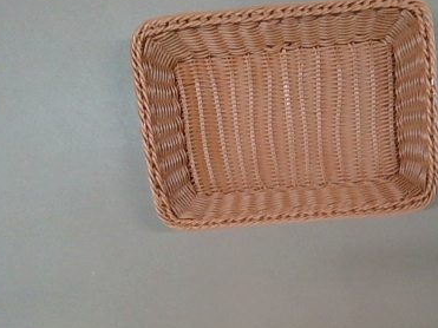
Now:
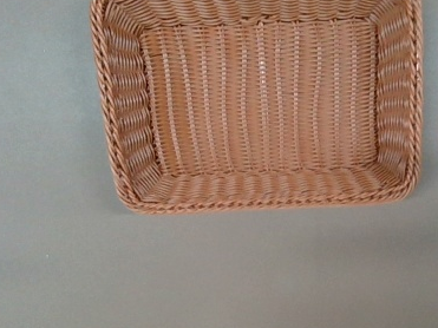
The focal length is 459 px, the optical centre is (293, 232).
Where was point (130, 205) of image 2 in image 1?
[168, 222]
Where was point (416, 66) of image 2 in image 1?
[431, 81]
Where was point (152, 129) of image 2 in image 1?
[187, 151]
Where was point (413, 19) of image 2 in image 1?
[426, 38]
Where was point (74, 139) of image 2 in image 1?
[117, 164]
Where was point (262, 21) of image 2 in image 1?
[285, 48]
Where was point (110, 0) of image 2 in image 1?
[148, 38]
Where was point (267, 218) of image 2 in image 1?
[296, 231]
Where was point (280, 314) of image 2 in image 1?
[311, 323]
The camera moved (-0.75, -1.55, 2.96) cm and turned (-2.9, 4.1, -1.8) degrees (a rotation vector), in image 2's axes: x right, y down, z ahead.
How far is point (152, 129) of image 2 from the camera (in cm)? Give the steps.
In image 1: (187, 151)
Lens distortion: small
With the camera's turn undone = (187, 151) rotated by (2.9, -4.1, 1.8) degrees = (153, 121)
Shift in y = 121 - 129 = -8 px, too small to triangulate
Depth ≈ 55.4 cm
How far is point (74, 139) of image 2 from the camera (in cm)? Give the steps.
In image 1: (117, 164)
Lens distortion: small
With the camera's turn undone = (117, 164) rotated by (2.9, -4.1, 1.8) degrees = (79, 131)
Shift in y = 131 - 139 = -8 px, too small to triangulate
Depth ≈ 55.3 cm
